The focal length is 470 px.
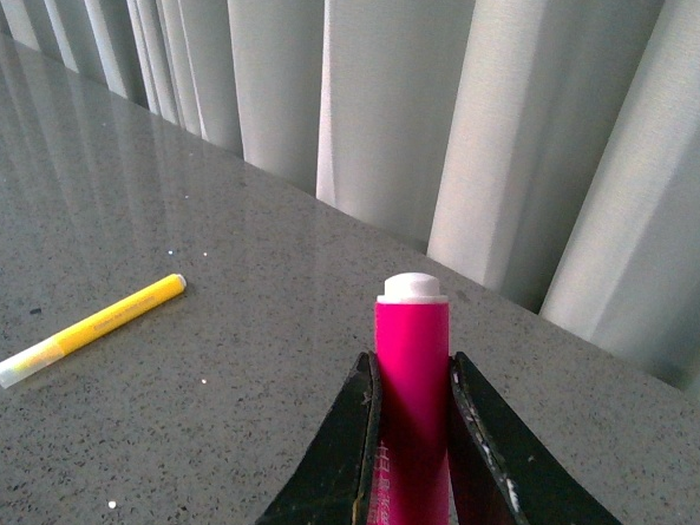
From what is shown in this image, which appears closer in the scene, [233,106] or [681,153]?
[681,153]

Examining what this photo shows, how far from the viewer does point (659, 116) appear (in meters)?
0.254

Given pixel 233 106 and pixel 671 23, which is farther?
pixel 233 106

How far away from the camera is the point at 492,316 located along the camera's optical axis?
37.6 cm

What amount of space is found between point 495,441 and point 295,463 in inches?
8.44

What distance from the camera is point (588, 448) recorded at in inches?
11.13

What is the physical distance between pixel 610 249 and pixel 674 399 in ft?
0.376

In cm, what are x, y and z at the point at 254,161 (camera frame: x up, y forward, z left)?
(12.2, 56.5, 11.4)

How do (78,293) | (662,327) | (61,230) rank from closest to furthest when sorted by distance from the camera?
(662,327) → (78,293) → (61,230)

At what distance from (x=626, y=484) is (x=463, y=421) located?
0.257m

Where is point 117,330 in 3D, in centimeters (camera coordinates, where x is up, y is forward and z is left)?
(-4.9, 33.5, 16.5)

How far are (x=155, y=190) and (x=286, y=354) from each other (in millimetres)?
282

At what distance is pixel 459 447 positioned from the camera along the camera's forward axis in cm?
7.6

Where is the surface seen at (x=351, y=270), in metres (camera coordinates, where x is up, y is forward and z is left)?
(-0.007, 0.410, -0.001)

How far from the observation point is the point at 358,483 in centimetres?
6.3

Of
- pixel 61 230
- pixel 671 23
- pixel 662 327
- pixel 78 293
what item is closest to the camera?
pixel 671 23

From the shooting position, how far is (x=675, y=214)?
0.914ft

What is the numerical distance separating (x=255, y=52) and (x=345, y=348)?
32.4 cm

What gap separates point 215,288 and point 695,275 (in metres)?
0.348

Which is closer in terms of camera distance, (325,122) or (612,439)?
(612,439)

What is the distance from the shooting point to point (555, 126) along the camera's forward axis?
33.3cm

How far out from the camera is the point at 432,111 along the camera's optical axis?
39.6 centimetres

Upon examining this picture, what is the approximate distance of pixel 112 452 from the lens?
0.857 ft
